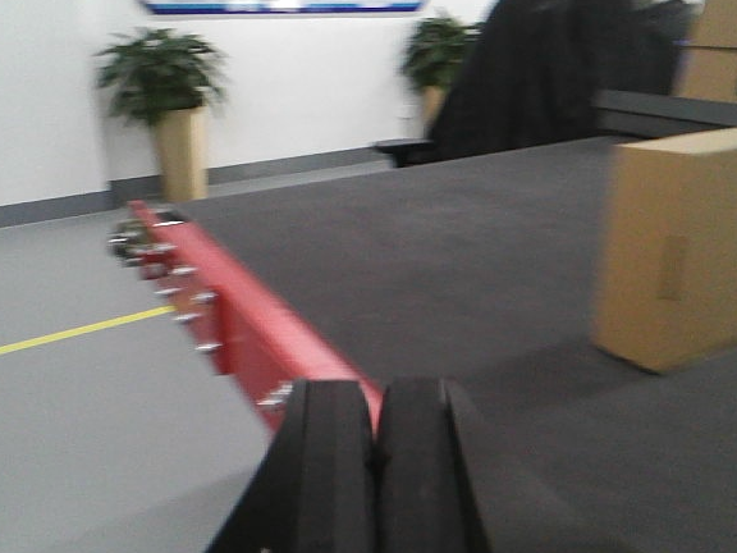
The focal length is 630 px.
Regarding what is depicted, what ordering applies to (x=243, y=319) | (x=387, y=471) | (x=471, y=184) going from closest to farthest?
(x=387, y=471)
(x=243, y=319)
(x=471, y=184)

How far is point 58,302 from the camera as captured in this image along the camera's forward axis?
7.915 ft

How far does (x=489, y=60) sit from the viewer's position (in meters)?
1.711

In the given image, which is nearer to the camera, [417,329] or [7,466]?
[417,329]

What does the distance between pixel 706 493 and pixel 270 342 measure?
310 millimetres

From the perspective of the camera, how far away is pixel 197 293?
0.633 m

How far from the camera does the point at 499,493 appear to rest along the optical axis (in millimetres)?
85

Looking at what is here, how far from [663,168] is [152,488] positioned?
137.7 cm

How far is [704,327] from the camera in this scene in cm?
45.4

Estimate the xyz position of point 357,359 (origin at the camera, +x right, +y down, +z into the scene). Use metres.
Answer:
(-0.008, 0.062, 0.480)

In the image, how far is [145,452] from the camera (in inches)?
62.56

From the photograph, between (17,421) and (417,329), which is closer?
(417,329)

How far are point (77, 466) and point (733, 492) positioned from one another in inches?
60.22

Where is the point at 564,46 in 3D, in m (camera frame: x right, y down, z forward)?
(0.485, -0.569, 1.550)

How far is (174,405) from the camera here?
1770mm

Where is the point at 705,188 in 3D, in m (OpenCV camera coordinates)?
(0.210, -0.055, 0.396)

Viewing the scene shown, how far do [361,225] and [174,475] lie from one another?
3.311 ft

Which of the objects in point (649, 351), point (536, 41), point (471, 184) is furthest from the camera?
point (536, 41)

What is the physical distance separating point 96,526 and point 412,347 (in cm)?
115.9

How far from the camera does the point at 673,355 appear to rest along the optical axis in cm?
45.0

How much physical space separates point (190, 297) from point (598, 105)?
1059mm

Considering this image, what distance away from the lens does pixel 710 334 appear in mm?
462
